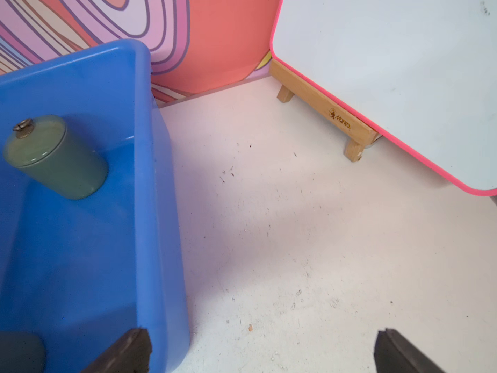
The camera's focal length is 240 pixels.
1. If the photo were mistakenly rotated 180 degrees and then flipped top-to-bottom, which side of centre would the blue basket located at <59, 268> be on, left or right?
right
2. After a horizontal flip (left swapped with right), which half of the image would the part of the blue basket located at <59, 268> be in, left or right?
right
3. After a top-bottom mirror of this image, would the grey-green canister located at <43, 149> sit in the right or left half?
left
